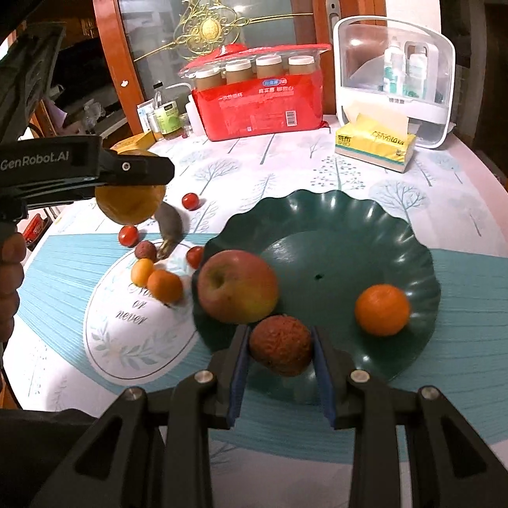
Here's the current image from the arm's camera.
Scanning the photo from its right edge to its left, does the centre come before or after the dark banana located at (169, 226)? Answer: before
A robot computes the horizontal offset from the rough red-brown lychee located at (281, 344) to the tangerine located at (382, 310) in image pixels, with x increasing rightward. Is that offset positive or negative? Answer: positive
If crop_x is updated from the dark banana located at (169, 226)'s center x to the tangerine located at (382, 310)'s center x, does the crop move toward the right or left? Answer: right
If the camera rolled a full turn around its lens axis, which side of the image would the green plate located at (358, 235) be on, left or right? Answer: right
